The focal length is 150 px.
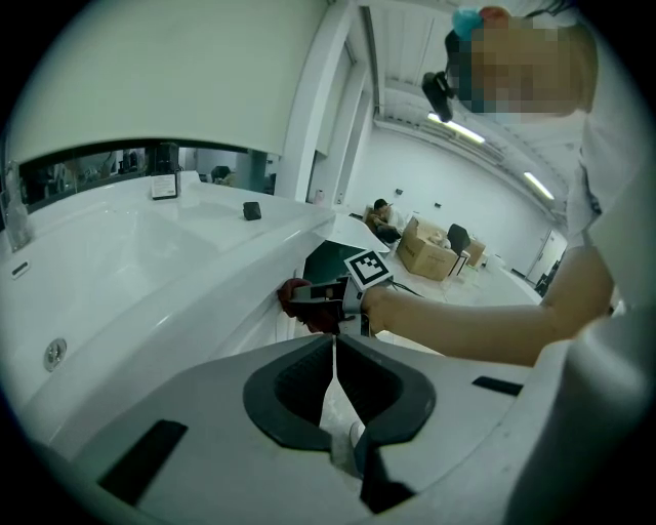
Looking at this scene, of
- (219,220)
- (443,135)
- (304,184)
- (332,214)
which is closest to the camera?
(219,220)

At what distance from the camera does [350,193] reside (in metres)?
3.248

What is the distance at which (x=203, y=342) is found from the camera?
0.069 m

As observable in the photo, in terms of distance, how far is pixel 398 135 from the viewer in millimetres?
3034

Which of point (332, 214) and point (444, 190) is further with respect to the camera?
point (444, 190)

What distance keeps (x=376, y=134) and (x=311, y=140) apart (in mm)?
3335

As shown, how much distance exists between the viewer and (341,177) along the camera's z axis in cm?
265.8

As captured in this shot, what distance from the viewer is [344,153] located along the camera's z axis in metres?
1.772

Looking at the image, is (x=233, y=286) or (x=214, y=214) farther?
(x=214, y=214)

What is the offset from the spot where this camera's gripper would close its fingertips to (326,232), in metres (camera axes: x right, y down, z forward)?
(-0.016, -0.104, 0.156)

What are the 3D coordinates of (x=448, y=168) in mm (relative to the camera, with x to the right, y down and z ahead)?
(3018, -2384, 3065)

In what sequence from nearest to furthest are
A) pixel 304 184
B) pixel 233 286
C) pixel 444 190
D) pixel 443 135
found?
pixel 233 286, pixel 304 184, pixel 443 135, pixel 444 190

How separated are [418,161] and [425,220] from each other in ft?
7.530

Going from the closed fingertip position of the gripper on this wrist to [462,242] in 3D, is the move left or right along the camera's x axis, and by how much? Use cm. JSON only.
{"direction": "right", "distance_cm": 189.0}

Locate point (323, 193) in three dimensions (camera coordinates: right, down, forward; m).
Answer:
(-0.100, -0.879, 1.904)

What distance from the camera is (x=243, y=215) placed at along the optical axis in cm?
23.7

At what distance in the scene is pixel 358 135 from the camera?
7.432 feet

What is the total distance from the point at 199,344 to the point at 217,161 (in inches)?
160.55

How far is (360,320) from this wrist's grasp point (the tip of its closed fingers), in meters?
0.138

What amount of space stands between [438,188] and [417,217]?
87.70 inches

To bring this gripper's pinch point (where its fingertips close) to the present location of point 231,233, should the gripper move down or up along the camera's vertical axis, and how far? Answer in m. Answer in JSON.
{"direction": "up", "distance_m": 0.090}

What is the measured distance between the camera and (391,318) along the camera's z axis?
235 mm

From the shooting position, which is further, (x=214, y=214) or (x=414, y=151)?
(x=414, y=151)

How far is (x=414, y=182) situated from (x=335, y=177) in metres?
2.777

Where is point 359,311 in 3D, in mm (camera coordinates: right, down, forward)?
(44, 78, 233)

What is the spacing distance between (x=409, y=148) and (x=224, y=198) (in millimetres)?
4459

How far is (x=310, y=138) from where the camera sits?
0.984 m
